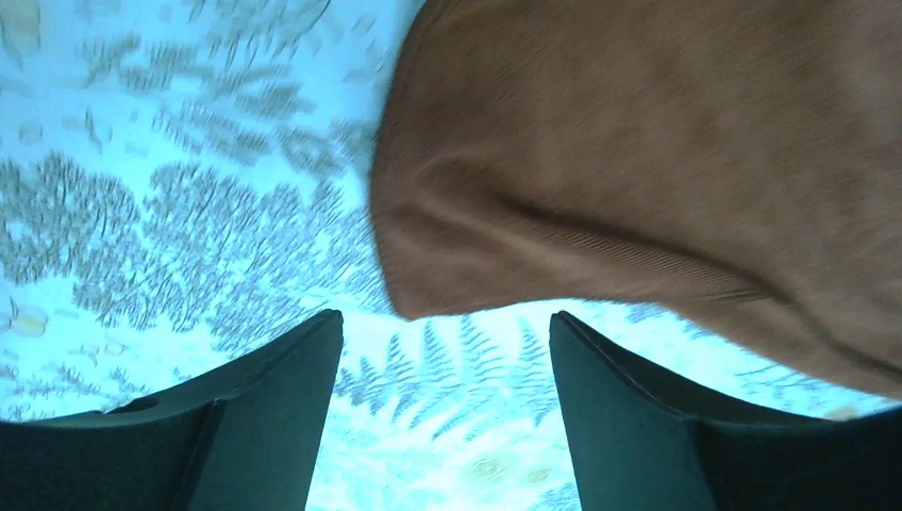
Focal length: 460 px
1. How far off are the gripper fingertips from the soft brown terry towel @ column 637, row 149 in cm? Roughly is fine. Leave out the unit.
12
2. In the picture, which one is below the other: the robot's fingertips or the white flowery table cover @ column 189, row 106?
the robot's fingertips
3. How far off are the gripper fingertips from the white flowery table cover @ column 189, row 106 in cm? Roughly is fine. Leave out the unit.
11
